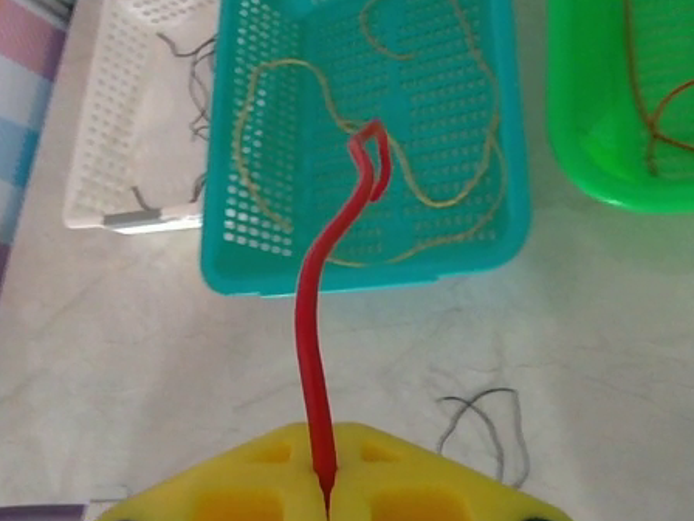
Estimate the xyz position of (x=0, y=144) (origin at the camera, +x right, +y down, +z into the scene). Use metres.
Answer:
(-0.497, -0.165, 0.839)

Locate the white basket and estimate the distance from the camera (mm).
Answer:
(101,129), 668 mm

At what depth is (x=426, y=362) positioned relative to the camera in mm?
498

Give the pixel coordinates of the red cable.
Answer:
[307,315]

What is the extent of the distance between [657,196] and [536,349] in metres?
0.152

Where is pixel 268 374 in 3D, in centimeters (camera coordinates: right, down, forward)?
(-7.2, 10.4, 56.5)

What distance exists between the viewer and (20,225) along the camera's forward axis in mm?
801

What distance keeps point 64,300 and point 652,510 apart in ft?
2.081

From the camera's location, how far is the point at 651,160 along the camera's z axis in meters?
0.446

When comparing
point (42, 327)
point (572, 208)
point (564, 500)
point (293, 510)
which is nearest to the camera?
point (293, 510)

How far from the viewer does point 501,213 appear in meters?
0.483

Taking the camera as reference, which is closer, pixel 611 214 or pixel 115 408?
pixel 611 214

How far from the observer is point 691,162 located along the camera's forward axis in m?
0.433

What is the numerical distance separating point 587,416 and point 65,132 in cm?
71.7

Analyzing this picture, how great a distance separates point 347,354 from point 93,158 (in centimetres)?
36.3

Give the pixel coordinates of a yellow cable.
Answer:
(237, 140)

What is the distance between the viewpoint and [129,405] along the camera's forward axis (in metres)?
0.637

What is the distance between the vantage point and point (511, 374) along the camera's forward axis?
466 mm

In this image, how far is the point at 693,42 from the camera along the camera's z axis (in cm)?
44.9

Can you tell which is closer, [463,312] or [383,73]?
[463,312]
